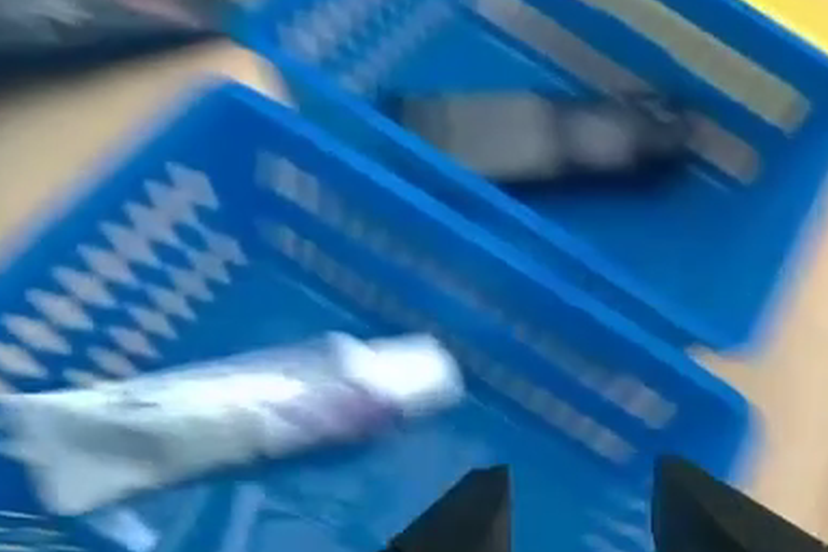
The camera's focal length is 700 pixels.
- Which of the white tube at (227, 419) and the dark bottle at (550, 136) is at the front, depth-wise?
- The white tube
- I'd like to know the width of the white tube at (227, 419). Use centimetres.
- 2.7 cm
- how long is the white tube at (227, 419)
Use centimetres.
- 10.7 cm
